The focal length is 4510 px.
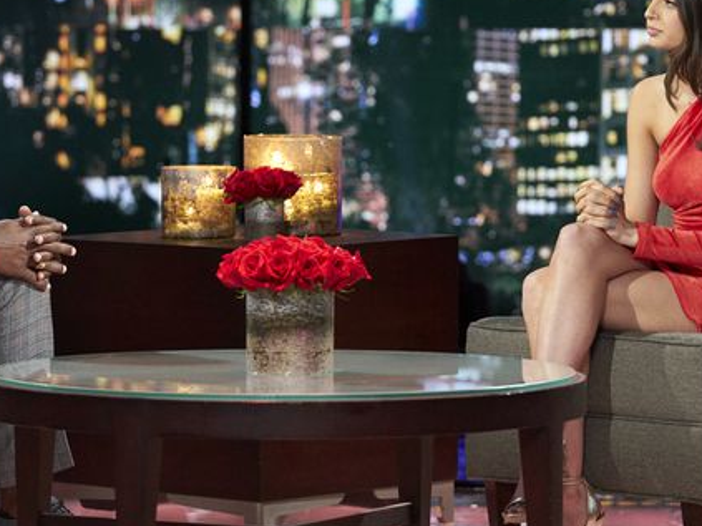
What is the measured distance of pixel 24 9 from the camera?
13304 mm

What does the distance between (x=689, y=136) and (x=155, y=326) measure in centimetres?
121

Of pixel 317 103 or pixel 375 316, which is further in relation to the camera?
pixel 317 103

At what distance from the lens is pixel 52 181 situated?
1340cm

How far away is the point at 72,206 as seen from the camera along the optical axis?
13.4 meters

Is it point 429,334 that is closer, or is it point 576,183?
point 429,334

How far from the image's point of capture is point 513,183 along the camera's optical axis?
44.2 feet

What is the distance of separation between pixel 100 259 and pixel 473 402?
293 cm

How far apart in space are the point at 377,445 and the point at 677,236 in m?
0.83

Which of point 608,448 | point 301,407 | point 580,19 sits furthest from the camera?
point 580,19

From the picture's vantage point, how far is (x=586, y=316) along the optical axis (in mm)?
8846

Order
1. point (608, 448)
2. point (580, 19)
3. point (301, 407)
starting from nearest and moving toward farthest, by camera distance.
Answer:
point (301, 407), point (608, 448), point (580, 19)

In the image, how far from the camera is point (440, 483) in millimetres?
9873

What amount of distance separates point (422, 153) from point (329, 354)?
19.5 ft

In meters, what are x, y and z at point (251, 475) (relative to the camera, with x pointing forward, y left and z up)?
(9.02, 0.20, -0.43)

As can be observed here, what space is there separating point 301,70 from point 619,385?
4.54 meters

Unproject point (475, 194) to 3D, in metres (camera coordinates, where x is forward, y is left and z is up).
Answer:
(13.50, -0.37, 0.20)

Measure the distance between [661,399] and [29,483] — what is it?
1562 millimetres

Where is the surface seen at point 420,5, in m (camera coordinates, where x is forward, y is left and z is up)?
(13.30, -0.21, 0.76)

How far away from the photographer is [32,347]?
29.3 ft

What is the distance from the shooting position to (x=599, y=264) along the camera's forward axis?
9003 millimetres

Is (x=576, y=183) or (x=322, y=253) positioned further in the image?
(x=576, y=183)

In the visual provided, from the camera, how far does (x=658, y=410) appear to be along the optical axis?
877 centimetres
